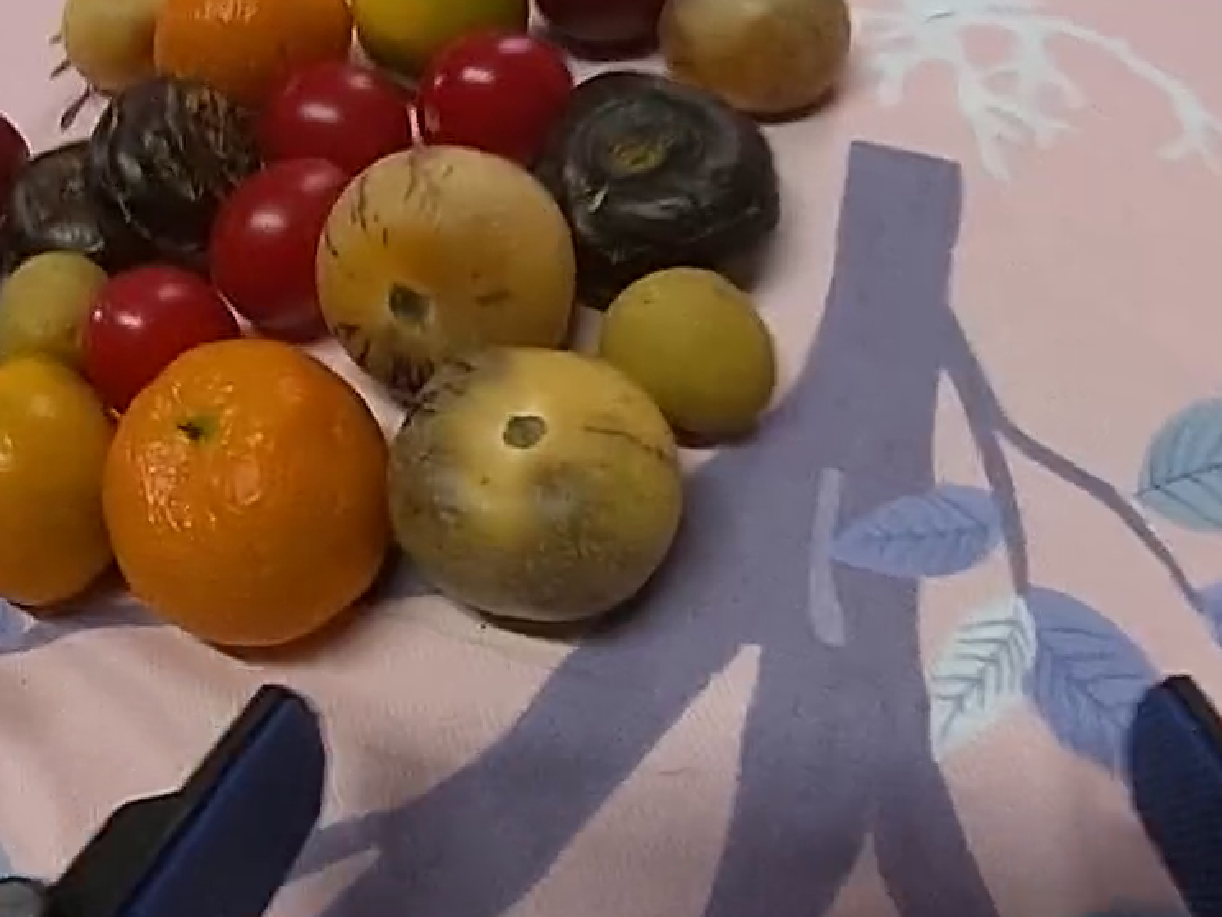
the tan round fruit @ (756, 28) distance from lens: 8 inches
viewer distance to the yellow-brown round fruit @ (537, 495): 5 inches
